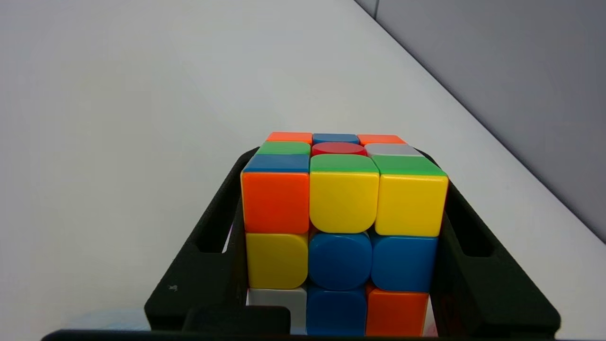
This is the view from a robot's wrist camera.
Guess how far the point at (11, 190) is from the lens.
about 10.0in

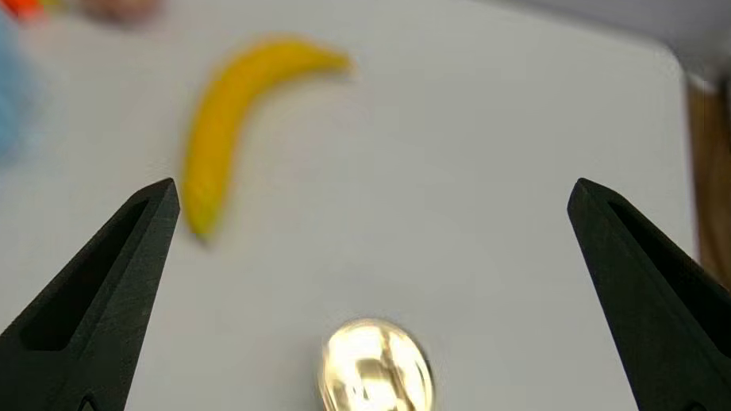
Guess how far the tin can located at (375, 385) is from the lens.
about 11.2in

